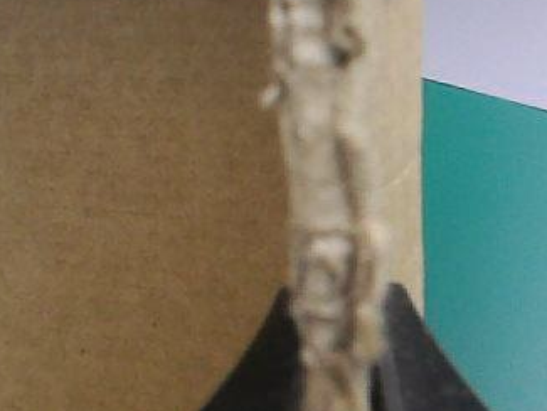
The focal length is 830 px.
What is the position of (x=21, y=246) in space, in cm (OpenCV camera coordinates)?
(-5.4, 0.8, 18.5)

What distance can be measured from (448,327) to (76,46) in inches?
16.94

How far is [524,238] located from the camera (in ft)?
1.90

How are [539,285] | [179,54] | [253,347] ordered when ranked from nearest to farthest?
[253,347] < [179,54] < [539,285]

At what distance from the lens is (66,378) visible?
19.2 cm

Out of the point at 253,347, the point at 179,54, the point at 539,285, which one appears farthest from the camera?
the point at 539,285

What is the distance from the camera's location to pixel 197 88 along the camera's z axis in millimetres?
167

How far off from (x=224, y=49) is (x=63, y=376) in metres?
0.08

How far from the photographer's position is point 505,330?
1.778 feet

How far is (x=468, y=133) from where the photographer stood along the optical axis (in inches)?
25.37

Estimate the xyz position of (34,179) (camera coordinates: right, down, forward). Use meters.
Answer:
(-0.050, -0.006, 0.180)

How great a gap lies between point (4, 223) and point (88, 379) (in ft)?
0.13

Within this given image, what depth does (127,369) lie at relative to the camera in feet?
0.62

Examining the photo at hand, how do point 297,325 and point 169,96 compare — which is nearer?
point 297,325

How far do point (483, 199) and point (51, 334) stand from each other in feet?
1.52

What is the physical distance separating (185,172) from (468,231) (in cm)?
44.9

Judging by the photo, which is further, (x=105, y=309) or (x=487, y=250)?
(x=487, y=250)

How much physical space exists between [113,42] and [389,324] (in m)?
0.09

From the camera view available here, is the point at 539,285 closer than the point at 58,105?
No

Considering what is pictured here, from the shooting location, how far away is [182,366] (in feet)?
0.62

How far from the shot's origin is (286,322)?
10.6cm

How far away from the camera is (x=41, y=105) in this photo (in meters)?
0.17

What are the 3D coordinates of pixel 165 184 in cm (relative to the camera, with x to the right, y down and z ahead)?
(-2.2, -0.4, 17.5)
